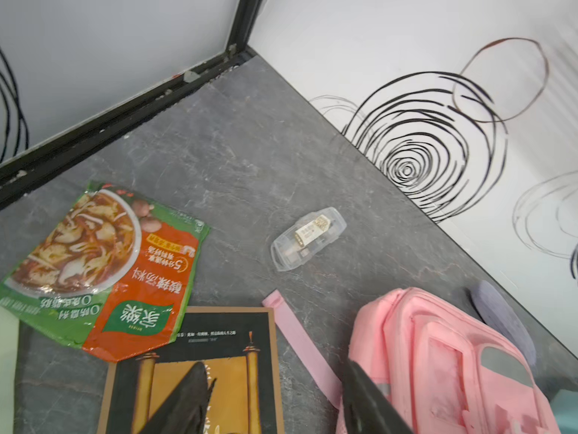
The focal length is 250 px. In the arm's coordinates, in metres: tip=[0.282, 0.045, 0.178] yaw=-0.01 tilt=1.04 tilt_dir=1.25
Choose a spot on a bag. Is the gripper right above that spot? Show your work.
Bag: at (100, 287)
Where the gripper would land: (184, 375)
Error right in the picture ≈ -0.080 m
Error up in the picture ≈ 0.060 m
Picture right, in the arm's axes = (cos(yaw), sin(yaw)) = (cos(-0.01), sin(-0.01)) = (1.000, -0.010)
Picture up, in the arm's axes = (-sin(yaw), cos(yaw)) = (0.010, 1.000)
Move = error right × picture right + error up × picture up = -0.080 × (1.000, -0.010) + 0.060 × (0.010, 1.000) = (-0.079, 0.061) m
Goal = tip + move = (0.282, 0.045) + (-0.079, 0.061) = (0.203, 0.106) m
Distance to move = √((-0.079)² + 0.061²) = 0.100 m
Lined up (within 0.02 m)? 0.100 ≥ 0.02, so no
